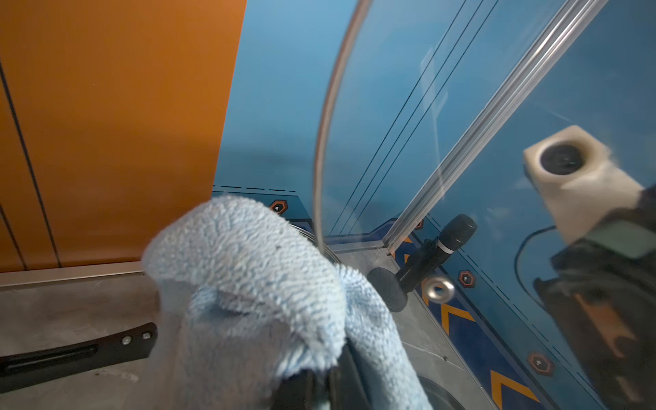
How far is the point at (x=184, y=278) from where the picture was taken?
Estimated at 7.4 centimeters.
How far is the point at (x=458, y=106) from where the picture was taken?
Estimated at 52.9 centimeters.
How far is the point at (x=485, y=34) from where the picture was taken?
Estimated at 43.3 centimeters.
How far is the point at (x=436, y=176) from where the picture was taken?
Estimated at 66.5 centimeters.
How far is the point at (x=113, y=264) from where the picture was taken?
Estimated at 39.2 centimeters.
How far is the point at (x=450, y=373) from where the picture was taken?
Estimated at 51.0 centimeters.
